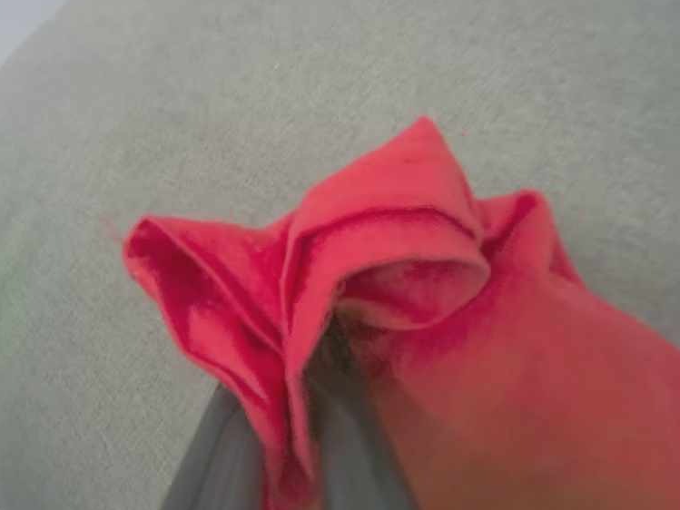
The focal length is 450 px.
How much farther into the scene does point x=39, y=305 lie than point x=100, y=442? 43 mm
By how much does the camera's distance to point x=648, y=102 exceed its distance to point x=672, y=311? 36 mm
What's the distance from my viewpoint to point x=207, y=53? 284 mm
